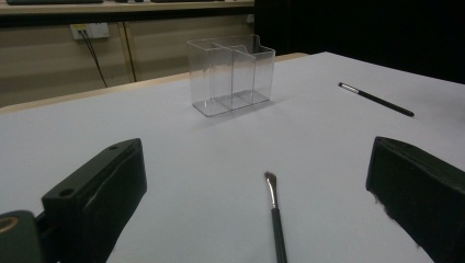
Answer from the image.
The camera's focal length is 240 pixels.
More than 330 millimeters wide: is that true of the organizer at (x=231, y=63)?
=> No
